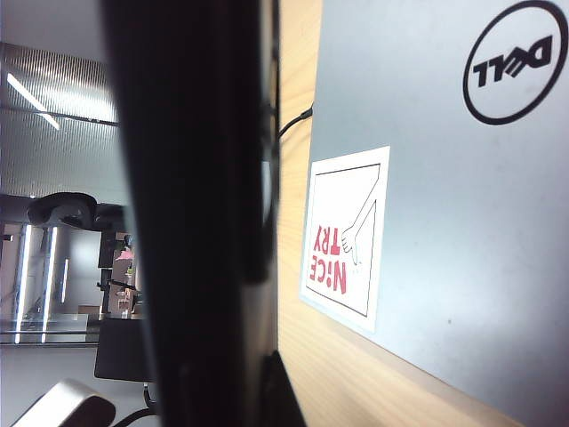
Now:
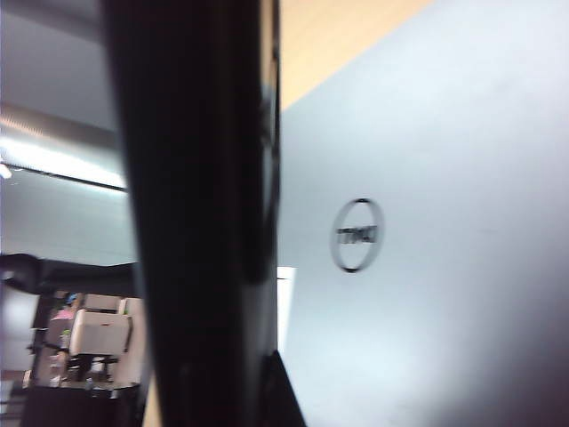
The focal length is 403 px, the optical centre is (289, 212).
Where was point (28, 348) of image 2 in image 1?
[98, 285]
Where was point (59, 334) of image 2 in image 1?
[124, 272]
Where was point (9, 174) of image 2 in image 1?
[57, 124]
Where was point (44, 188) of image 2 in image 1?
[93, 134]
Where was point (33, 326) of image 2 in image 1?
[99, 265]
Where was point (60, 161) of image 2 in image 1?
[105, 107]
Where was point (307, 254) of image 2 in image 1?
[410, 121]
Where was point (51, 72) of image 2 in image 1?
[85, 14]
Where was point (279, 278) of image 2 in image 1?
[365, 165]
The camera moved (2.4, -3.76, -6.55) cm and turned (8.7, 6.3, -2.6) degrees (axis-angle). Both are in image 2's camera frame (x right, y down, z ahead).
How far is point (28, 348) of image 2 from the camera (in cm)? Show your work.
Same point in image 1: (98, 285)
Lens distortion: small
Corrected for the turn = (98, 285) rotated by (-8.7, -6.3, 2.6) degrees = (26, 347)
Parallax in x = 26 - 28 = -2 px, too small to triangulate
Depth by eye ≈ 477.0 cm
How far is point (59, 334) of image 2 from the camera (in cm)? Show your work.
Same point in image 1: (124, 272)
Lens distortion: small
Corrected for the turn = (124, 272) rotated by (-8.7, -6.3, 2.6) degrees = (58, 332)
Parallax in y = 332 - 334 = -2 px, too small to triangulate
Depth by eye ≈ 490.0 cm
